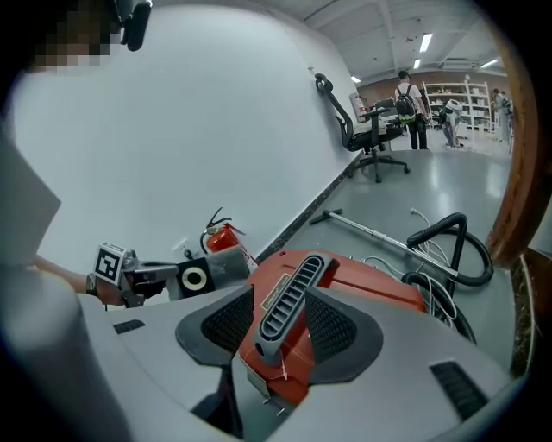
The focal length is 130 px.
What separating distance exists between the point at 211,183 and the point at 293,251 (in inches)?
21.42

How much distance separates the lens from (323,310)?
0.077 metres

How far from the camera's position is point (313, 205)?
1053mm

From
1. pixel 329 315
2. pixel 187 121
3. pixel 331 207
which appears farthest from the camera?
pixel 331 207

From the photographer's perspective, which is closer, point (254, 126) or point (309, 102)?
point (254, 126)

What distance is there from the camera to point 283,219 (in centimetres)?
88.3

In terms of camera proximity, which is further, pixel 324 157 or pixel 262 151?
pixel 324 157

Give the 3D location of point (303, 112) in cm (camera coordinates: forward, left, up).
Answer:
(87.8, -20.6, 88.9)

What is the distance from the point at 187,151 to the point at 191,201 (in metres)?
0.232

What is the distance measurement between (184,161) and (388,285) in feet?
2.439

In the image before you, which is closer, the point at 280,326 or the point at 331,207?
the point at 280,326

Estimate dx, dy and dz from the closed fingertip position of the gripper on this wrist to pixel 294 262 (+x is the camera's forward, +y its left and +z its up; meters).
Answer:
(0.098, -0.034, -0.013)

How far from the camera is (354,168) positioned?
1.291m

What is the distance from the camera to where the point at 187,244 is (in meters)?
0.529

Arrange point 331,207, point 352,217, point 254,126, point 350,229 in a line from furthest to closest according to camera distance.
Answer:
point 331,207
point 352,217
point 350,229
point 254,126

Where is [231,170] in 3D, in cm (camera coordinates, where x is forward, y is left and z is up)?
(62.6, 23.9, 26.1)

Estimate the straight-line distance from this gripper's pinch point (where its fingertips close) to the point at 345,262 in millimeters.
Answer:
119

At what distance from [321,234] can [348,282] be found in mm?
721

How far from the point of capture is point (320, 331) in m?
0.077

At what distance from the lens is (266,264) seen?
222 mm

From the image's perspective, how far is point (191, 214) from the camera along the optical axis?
1.748ft

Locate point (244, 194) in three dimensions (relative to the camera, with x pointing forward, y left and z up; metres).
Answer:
(0.690, 0.182, 0.144)

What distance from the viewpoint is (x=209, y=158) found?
0.547 meters

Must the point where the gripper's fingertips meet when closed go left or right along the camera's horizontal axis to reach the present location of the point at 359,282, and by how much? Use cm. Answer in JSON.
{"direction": "right", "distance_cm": 10.7}

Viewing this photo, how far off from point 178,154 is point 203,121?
8.09 inches

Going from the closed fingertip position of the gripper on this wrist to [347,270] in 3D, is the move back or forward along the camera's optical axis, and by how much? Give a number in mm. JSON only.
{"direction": "forward", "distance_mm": 48}

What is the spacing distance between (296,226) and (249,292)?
0.868 m
